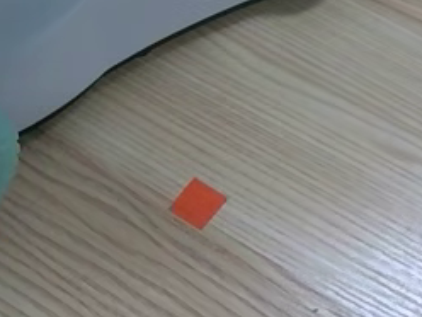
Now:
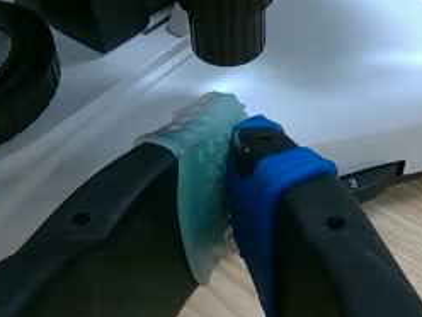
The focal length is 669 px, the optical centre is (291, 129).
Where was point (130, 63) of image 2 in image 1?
out of view
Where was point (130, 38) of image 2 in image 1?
out of view
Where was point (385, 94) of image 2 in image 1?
out of view
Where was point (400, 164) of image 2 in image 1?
out of view
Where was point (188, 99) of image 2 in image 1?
out of view
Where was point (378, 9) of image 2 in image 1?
out of view
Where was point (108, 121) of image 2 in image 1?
out of view
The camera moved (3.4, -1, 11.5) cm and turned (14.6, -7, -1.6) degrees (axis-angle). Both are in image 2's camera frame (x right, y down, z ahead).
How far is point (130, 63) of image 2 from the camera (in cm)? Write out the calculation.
In image 1: out of view, so can't triangulate
Depth ~ 21.0 cm
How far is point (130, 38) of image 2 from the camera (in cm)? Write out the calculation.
In image 1: out of view, so can't triangulate
Depth ~ 21.5 cm
